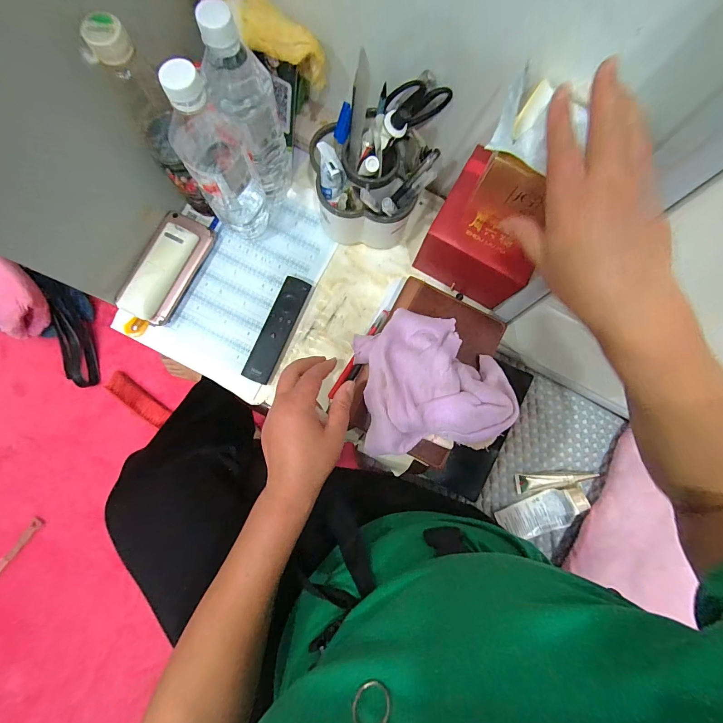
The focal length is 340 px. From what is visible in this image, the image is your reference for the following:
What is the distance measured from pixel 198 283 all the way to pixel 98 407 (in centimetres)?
84.7

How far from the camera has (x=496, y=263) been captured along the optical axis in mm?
401

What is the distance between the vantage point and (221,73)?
315 mm

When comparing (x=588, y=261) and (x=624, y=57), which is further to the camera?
(x=624, y=57)

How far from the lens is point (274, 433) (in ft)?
1.07

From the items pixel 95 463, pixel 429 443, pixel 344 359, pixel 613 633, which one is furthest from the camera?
pixel 95 463

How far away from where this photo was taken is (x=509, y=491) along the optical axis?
56.2cm

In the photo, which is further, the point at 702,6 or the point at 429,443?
the point at 429,443

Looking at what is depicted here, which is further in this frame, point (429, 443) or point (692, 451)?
point (429, 443)

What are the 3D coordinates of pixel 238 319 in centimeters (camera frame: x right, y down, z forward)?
(-17.3, -6.0, 47.9)

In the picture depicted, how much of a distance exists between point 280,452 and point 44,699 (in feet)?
4.56

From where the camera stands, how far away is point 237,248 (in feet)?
1.61

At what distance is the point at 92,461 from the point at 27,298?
18.85 inches

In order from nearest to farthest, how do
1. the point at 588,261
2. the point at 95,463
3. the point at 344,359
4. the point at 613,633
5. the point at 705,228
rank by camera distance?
the point at 613,633, the point at 588,261, the point at 705,228, the point at 344,359, the point at 95,463

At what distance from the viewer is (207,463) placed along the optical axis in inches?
18.82

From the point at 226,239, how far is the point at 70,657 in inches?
52.04

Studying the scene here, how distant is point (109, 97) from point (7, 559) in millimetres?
1283

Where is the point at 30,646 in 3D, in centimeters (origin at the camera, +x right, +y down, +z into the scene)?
(-98.1, 84.3, 100.6)

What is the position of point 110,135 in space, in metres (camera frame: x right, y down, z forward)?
(-0.308, -0.277, 0.417)

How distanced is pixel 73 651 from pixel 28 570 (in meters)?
0.27

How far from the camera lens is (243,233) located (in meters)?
0.49

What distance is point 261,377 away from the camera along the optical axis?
46.3 cm

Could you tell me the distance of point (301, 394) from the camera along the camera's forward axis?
326mm
